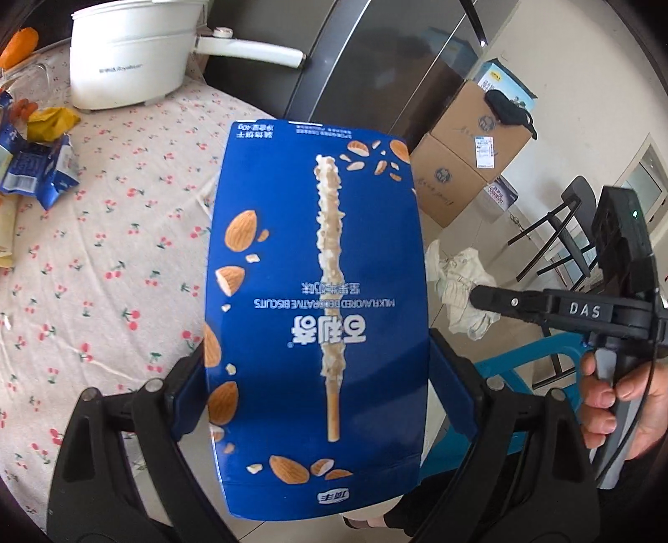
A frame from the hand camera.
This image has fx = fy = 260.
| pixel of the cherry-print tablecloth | 104,250 |
